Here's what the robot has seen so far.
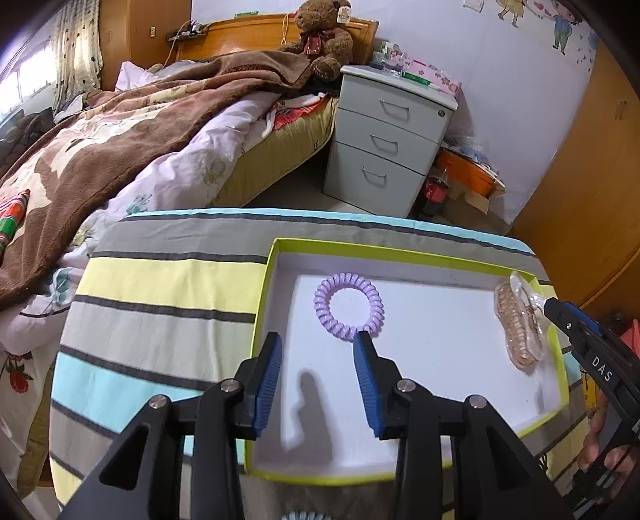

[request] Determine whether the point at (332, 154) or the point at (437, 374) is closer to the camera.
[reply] point at (437, 374)
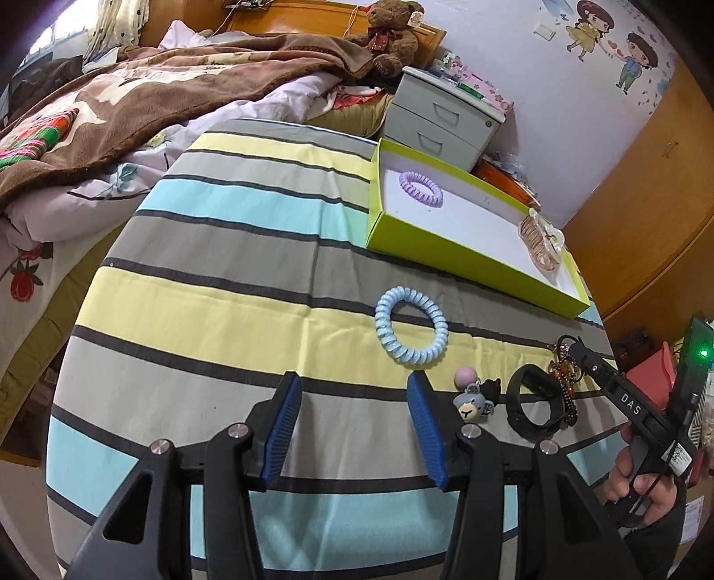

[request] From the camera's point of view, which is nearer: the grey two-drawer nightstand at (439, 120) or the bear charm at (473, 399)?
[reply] bear charm
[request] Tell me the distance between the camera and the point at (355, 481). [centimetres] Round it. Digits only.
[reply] 12
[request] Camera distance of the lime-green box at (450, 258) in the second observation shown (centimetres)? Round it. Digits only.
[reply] 20
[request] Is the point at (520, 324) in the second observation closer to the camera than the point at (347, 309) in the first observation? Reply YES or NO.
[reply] NO
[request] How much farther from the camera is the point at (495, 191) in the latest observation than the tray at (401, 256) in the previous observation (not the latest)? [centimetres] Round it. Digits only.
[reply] 11
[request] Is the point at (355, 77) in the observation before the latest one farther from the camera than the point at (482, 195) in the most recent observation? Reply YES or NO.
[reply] YES
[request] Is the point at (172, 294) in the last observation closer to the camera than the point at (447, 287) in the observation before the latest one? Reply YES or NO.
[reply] YES
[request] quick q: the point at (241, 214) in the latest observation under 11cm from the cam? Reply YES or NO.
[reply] NO
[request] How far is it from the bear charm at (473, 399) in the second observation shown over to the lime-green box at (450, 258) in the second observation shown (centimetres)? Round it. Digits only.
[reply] 11
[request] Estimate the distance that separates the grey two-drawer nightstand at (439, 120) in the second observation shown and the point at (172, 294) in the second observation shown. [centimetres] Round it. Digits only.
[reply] 101
